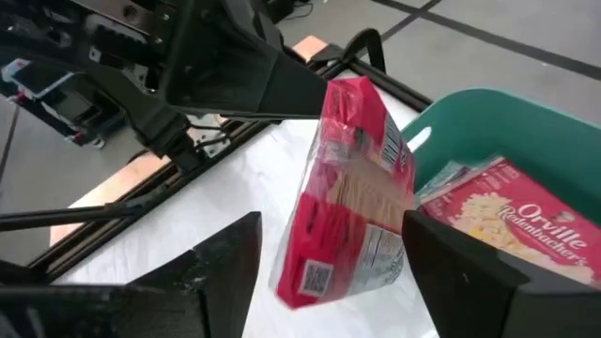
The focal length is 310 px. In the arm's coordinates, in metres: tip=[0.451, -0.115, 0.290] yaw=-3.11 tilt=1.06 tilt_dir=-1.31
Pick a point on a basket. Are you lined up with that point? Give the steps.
Basket: pixel (488, 122)
Spot straight below the gripper: (330, 222)
Gap right in the picture ≈ 0.137 m
Gap up in the picture ≈ 0.204 m
Picture right, in the arm's axes = (cos(yaw), sin(yaw)) = (cos(-3.11), sin(-3.11)) = (-1.000, -0.032)
Picture up, in the arm's axes = (-sin(yaw), cos(yaw)) = (0.032, -1.000)
Move = gap right × picture right + gap up × picture up = 0.137 × (-1.000, -0.032) + 0.204 × (0.032, -1.000) = (-0.130, -0.208) m
Target = tip + move = (0.451, -0.115) + (-0.130, -0.208) = (0.321, -0.323) m
Length of the move = √((-0.130)² + (-0.208)²) = 0.245 m
Lined up (within 0.02 m)? 0.245 ≥ 0.02, so no
